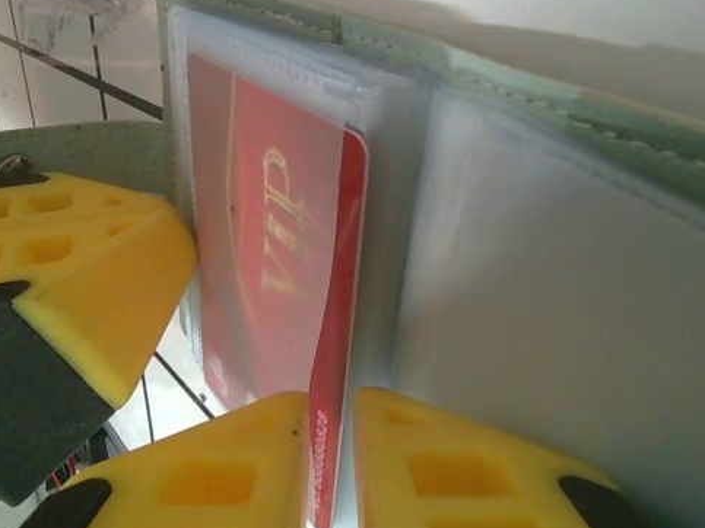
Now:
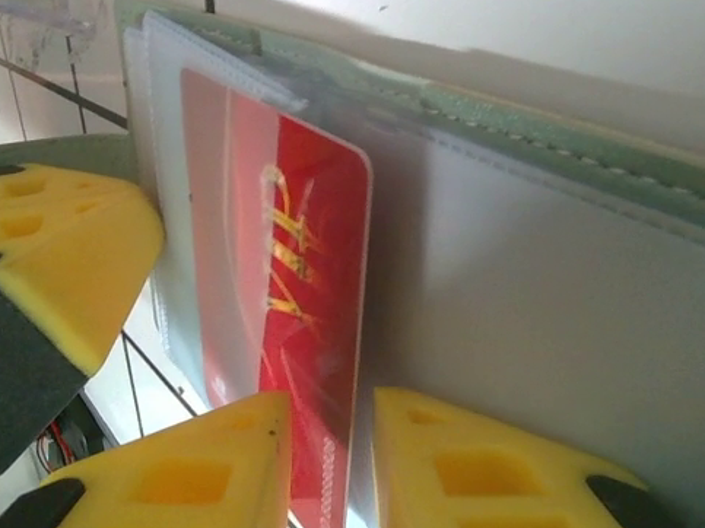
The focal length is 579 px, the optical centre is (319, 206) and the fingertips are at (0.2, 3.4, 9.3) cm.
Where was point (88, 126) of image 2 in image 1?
[109, 112]
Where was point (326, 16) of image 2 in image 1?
out of view
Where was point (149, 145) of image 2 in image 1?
[187, 138]
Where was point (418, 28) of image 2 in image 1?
[558, 13]
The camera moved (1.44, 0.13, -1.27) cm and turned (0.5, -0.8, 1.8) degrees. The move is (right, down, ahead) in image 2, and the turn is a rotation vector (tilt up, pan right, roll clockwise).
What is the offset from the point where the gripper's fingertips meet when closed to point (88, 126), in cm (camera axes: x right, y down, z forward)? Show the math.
In image 1: (109, 112)
Lens distortion: small
Without the rotation = (109, 112) rotated by (-0.5, 0.8, -1.8) degrees = (116, 124)
Shift in x = 116 - 88 = 28 px
Pixels from centre = 116 - 319 = -203 px
Depth = (focal length * move right - pixels from centre * move ahead) / shift = (579 * 1.44 - (-203) * (-1.27)) / 28 = (833.76 - 257.81) / 28 = 575.95 / 28 = 20.6 cm
Right of the camera = (x - centre x) * depth / focal length = (88 - 319) * 20.6 / 579 = -8.2 cm
Down from the camera = (y - centre y) * depth / focal length = (126 - 206) * 20.6 / 579 = -2.8 cm
Offset = (right, down, depth) - fingertips = (-8.2, -2.8, 20.6) - (0.2, 3.4, 9.3) = (-8.4, -6.2, 11.3) cm
Between the fingers? no
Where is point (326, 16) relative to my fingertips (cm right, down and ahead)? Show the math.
In image 1: out of view, so can't triangulate
Depth ≈ 9.3 cm
Right of the camera = (x - centre x) * depth / focal length = (326 - 319) * 9.3 / 579 = 0.1 cm
Down from the camera = (y - centre y) * depth / focal length = (16 - 206) * 9.3 / 579 = -3.1 cm
Offset = (right, down, depth) - fingertips = (0.1, -3.1, 9.3) - (0.2, 3.4, 9.3) = (-0.1, -6.5, 0.0) cm
Between the fingers? no
